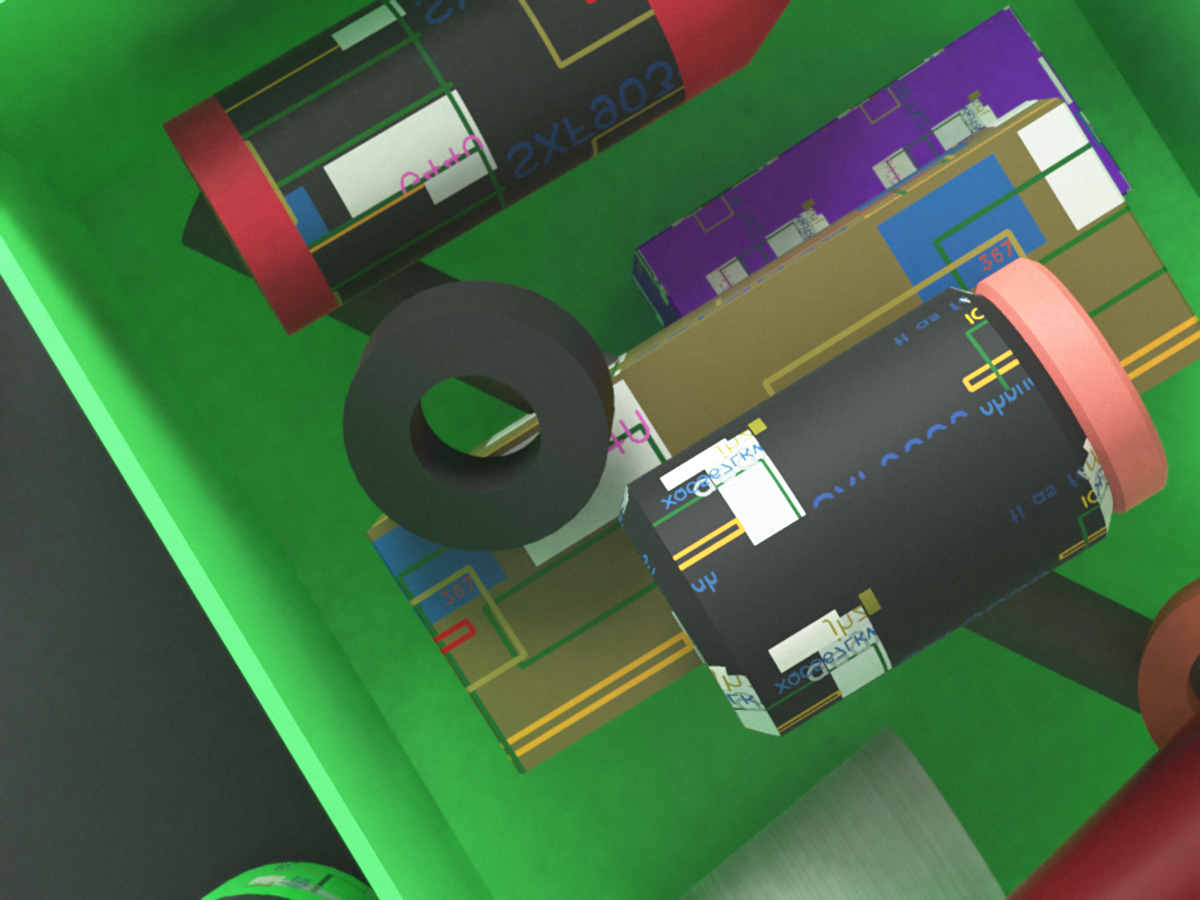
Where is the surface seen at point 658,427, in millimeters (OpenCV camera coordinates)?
(15, -6, 711)

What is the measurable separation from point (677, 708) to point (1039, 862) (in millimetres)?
117

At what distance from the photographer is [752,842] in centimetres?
79.5

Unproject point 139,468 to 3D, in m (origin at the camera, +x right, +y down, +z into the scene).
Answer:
(-0.103, 0.004, 0.631)

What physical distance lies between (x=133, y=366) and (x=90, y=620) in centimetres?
13.0

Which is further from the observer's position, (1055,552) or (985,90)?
(985,90)

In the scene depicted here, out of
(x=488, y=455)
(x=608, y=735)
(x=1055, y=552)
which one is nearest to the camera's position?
(x=1055, y=552)

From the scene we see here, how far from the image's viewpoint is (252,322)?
33.52 inches

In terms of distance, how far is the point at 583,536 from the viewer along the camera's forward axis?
28.13 inches

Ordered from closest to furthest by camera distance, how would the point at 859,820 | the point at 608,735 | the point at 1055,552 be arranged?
the point at 1055,552, the point at 859,820, the point at 608,735

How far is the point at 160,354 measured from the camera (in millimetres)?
841

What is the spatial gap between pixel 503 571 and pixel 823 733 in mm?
166

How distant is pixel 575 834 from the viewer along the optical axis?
0.84m

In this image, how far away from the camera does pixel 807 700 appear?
65.1 cm

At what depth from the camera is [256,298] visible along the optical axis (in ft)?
2.79

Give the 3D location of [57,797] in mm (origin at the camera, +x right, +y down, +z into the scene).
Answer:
(-162, 104, 845)

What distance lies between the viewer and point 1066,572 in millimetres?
847

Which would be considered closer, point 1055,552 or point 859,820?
point 1055,552

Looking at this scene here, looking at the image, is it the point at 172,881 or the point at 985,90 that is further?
the point at 172,881

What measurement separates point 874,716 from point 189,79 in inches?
10.80

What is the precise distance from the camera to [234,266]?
30.30 inches

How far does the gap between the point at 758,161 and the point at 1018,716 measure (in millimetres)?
184

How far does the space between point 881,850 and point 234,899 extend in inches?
6.87
